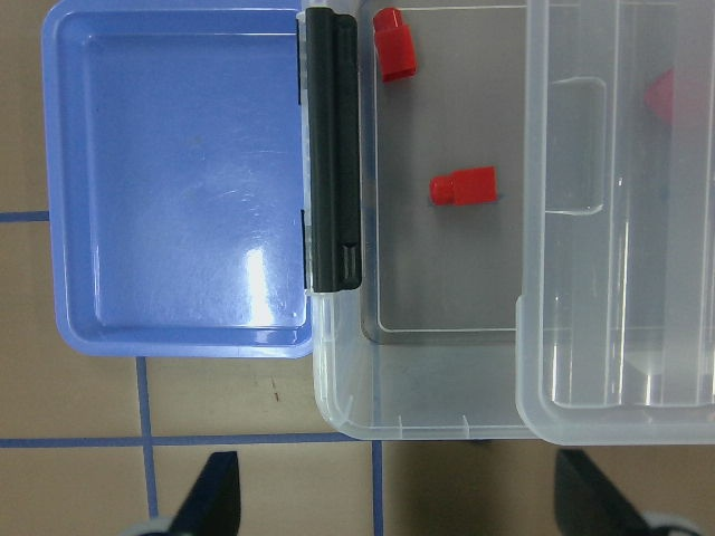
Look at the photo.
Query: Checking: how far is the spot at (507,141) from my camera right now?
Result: approximately 19.4 inches
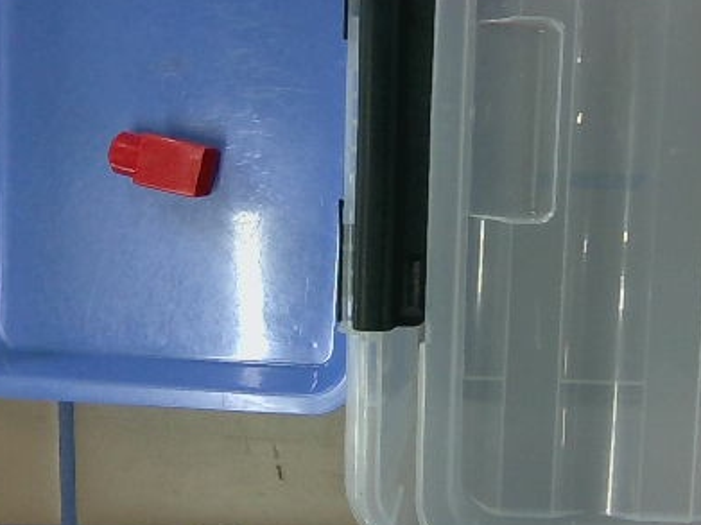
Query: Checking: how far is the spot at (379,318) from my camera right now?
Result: approximately 13.7 inches
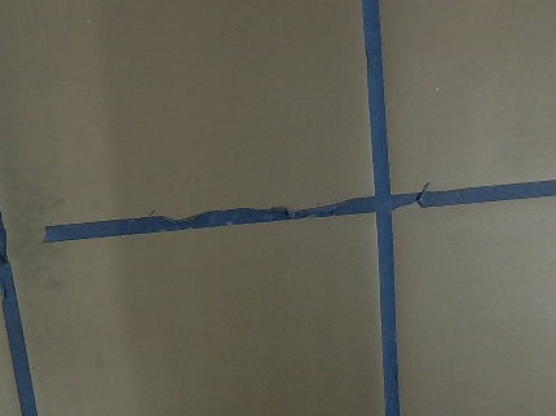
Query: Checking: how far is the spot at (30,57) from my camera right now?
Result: approximately 13.5 inches
